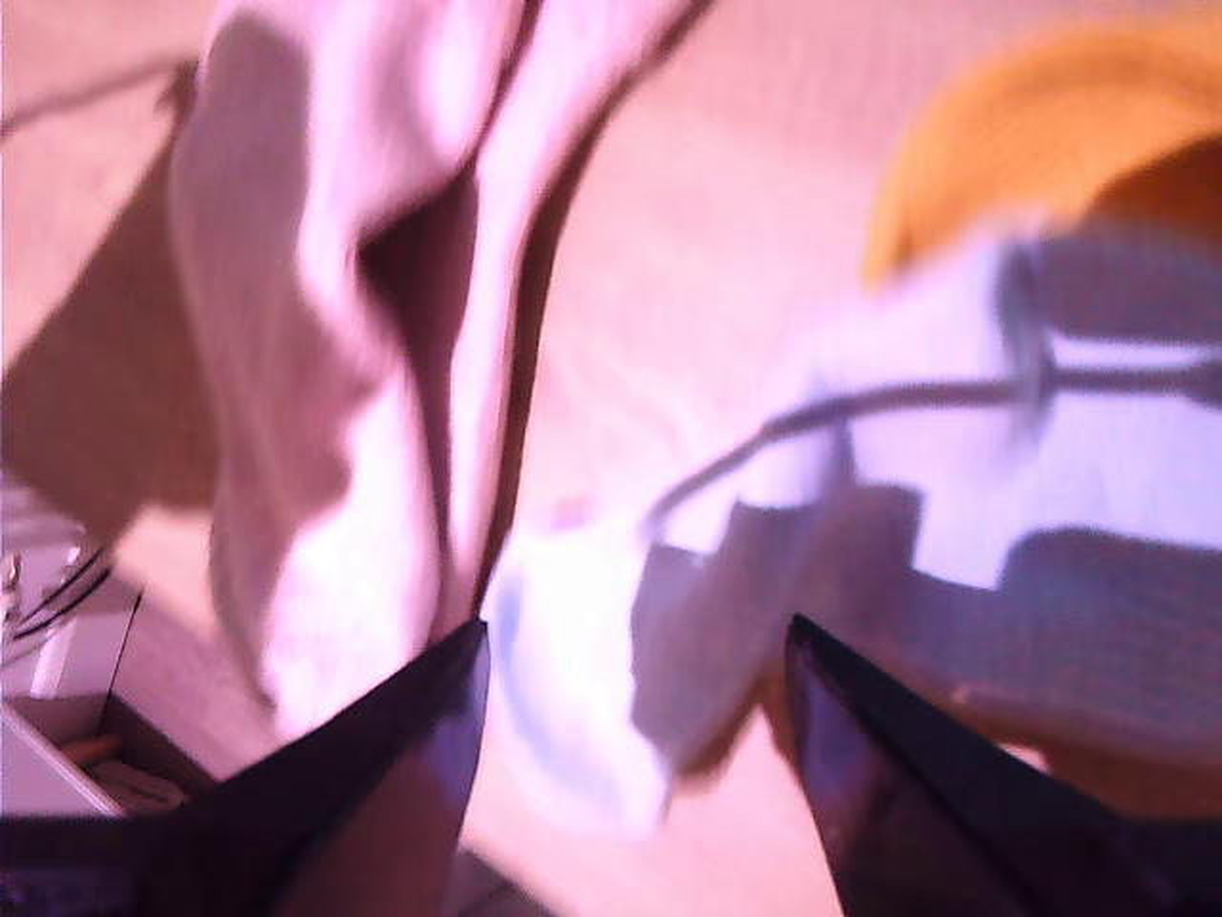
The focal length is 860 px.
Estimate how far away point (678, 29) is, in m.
0.187
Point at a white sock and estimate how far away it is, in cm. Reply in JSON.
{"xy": [1070, 440], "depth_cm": 12.7}
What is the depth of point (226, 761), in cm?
132.2
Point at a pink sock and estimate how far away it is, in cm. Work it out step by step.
Location: (346, 383)
Edges: (171, 242), (527, 383)
Span in the image = sqrt((527 - 171)**2 + (383 - 242)**2) = 383 px
Actual span ~ 8.4 cm
Depth = focal length * actual span / span in the image = 860 * 8.4 / 383 = 18.9 cm
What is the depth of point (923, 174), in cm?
14.0
